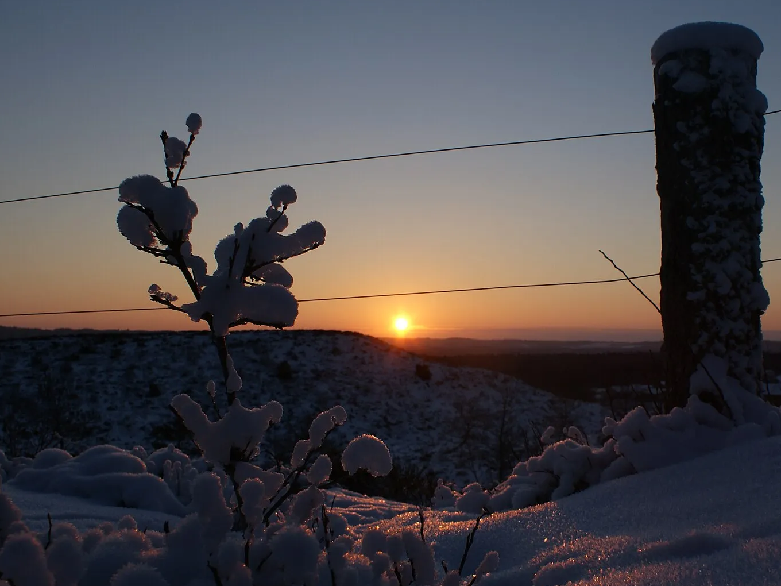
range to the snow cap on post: 1038 millimetres.
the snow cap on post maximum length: 145 millimetres.
